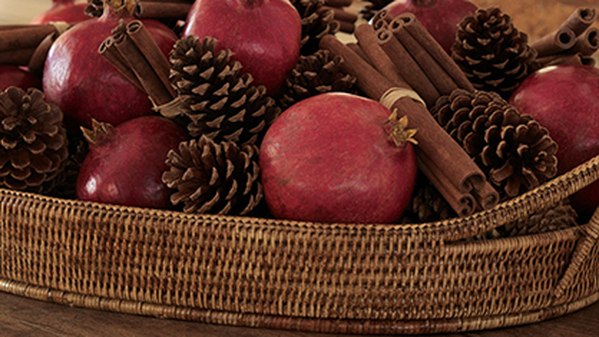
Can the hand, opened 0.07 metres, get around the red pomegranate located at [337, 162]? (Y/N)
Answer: N
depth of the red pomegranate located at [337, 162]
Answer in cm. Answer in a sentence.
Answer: From the lens, the red pomegranate located at [337, 162] is about 93 centimetres away.
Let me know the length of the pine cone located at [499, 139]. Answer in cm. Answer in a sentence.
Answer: The estimated length of the pine cone located at [499, 139] is 8 centimetres.
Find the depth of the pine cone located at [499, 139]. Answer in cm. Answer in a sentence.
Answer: Along the camera's viewing axis, the pine cone located at [499, 139] is 95 centimetres out.
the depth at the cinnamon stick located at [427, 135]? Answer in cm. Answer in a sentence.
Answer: The distance from the camera to the cinnamon stick located at [427, 135] is 95 centimetres.
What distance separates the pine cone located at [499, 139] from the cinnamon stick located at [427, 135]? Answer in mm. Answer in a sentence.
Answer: The segment joining the pine cone located at [499, 139] and the cinnamon stick located at [427, 135] has a length of 42 millimetres.
